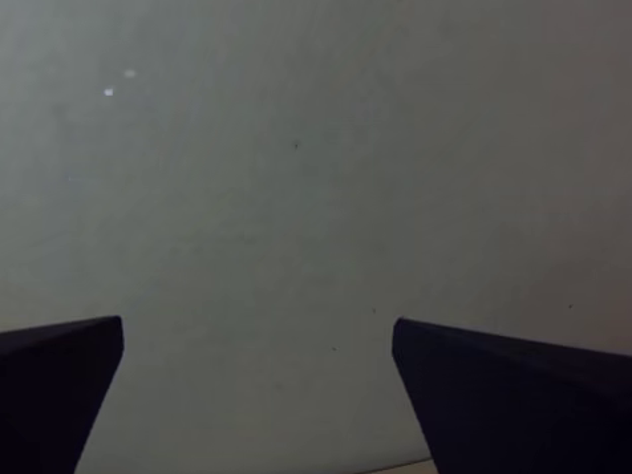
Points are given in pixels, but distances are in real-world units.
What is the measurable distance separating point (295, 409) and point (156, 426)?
0.552 ft

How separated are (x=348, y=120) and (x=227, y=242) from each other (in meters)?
0.171

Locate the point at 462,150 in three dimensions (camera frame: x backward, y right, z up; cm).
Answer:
(-45.6, 15.4, 8.7)

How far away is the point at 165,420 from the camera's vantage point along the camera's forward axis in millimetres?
492

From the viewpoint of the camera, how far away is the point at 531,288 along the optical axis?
49.2cm

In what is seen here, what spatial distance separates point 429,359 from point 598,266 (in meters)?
0.520

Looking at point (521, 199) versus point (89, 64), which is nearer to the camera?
point (89, 64)

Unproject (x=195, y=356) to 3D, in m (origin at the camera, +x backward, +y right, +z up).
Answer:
(-0.479, -0.128, -0.132)

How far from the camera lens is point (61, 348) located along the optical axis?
7.0cm

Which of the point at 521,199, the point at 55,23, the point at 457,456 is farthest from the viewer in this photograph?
the point at 521,199

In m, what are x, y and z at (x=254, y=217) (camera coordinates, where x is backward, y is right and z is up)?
(-0.454, -0.061, 0.020)

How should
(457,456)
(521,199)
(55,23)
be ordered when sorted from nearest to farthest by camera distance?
1. (457,456)
2. (55,23)
3. (521,199)

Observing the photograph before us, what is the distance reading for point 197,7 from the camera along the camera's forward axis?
405 mm

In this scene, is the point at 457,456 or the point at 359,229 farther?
the point at 359,229

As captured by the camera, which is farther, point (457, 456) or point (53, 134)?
point (53, 134)

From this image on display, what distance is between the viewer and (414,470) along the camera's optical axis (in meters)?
0.488

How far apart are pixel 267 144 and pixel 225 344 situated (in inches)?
8.52

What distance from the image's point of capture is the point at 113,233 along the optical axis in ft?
1.451

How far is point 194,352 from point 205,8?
1.190 ft

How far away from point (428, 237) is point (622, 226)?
0.894 feet

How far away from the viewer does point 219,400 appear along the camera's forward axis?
492 millimetres

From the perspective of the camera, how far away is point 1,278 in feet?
1.429

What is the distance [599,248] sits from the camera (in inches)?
19.28
